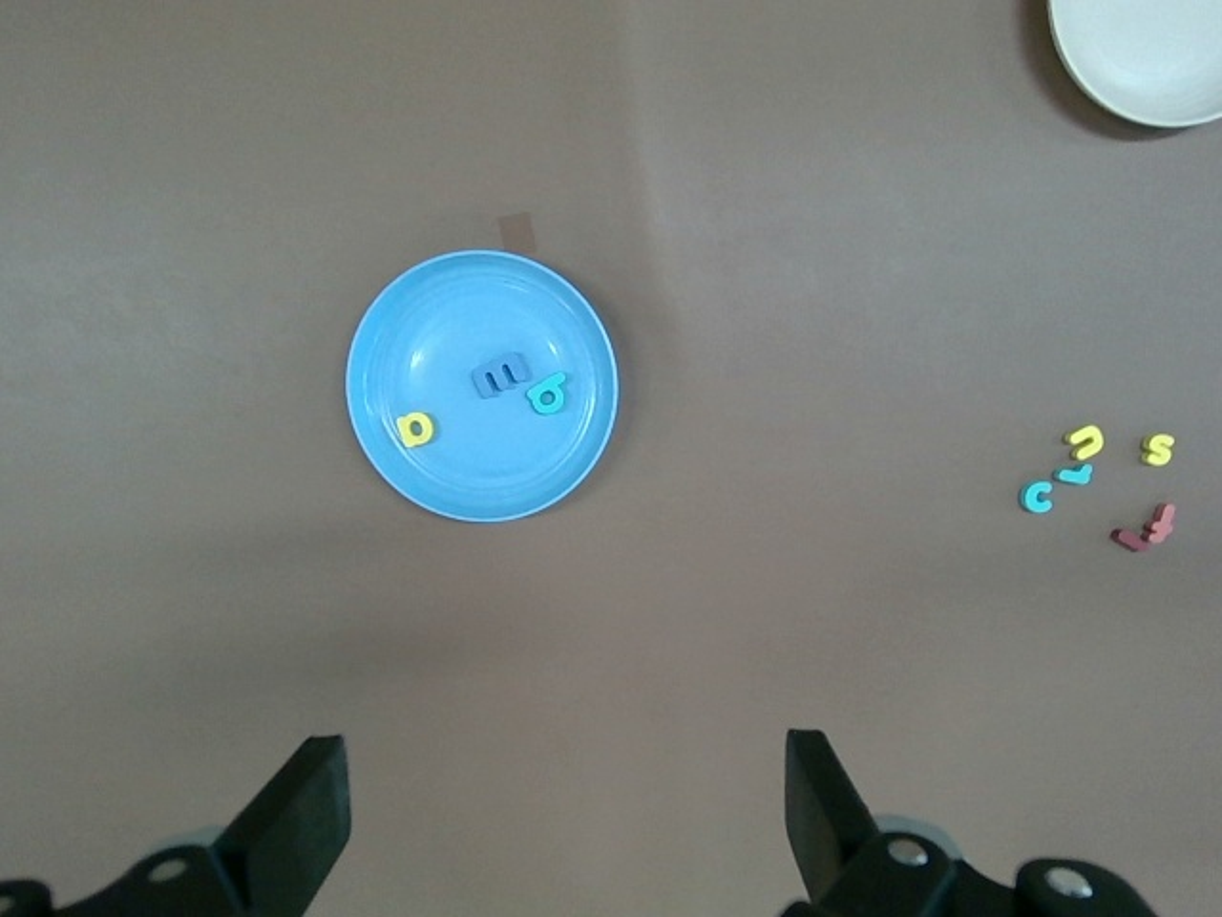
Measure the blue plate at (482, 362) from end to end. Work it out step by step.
Real span ≈ 19.8 cm
Edges: (483, 251), (483, 520)
Apparent span = 520 - 251 = 269 px
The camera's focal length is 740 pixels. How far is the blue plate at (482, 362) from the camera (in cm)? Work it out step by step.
Depth = focal length × real span / apparent span = 740 × 19.8 / 269 = 54.5 cm
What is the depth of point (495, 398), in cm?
56.3
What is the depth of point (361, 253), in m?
0.548
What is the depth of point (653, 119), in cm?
54.3
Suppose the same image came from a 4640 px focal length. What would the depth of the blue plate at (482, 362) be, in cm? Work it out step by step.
Depth = focal length × real span / apparent span = 4640 × 19.8 / 269 = 341.5 cm
